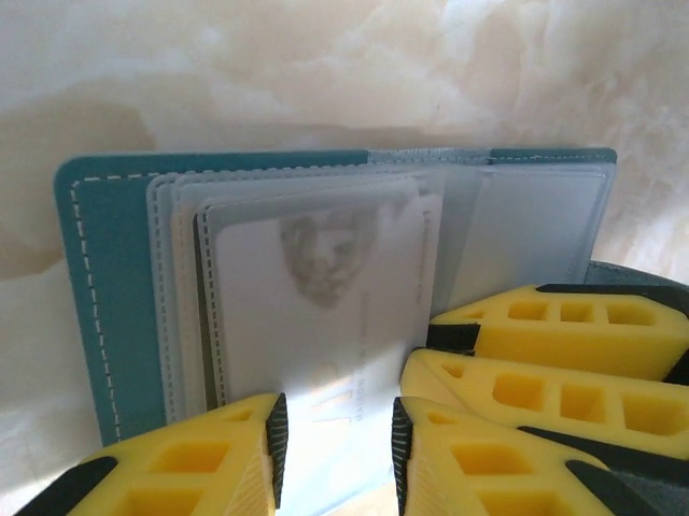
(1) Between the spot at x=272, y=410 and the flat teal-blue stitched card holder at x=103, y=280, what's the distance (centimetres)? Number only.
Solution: 3.9
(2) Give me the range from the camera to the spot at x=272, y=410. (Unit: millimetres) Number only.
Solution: 82
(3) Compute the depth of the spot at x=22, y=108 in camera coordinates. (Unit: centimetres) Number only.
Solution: 6.4
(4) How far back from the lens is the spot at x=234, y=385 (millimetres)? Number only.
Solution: 87
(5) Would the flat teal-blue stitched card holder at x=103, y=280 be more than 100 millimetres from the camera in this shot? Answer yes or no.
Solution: No.
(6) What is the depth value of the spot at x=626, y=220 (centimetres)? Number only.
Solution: 17.2
